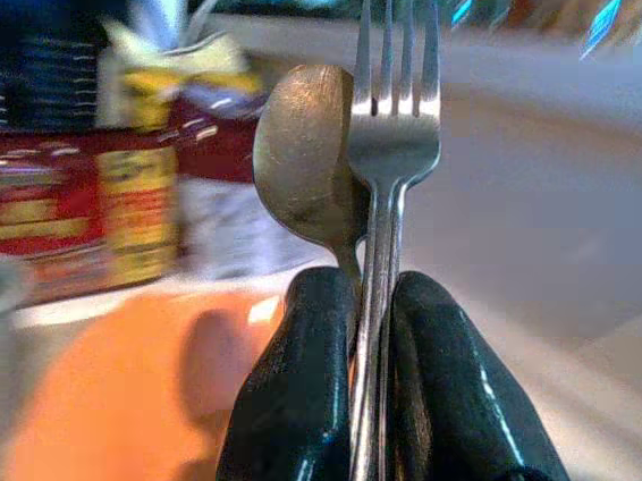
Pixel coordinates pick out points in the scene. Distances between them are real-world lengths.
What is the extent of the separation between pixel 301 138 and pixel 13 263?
212mm

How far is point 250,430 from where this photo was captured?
0.060m

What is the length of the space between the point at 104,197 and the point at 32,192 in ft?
0.159

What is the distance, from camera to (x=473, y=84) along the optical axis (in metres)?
0.319

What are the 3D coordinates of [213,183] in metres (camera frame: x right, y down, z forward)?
(-0.092, -0.049, 0.398)

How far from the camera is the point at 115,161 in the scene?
359 millimetres

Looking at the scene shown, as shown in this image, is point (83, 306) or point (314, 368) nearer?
point (314, 368)

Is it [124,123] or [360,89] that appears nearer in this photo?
[360,89]

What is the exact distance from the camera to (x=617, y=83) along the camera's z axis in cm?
25.3

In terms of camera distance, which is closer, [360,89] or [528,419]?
[528,419]

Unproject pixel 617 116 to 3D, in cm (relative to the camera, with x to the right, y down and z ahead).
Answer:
(16.6, -7.0, 25.6)

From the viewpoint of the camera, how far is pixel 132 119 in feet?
1.512

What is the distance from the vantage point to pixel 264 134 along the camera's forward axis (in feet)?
0.469

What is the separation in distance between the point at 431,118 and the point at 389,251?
0.154ft

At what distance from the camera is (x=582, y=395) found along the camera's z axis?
314 millimetres

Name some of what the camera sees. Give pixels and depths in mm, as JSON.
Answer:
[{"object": "silver metal spoon", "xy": [309, 161], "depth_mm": 136}]

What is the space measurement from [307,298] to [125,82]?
444mm

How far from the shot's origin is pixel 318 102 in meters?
0.139
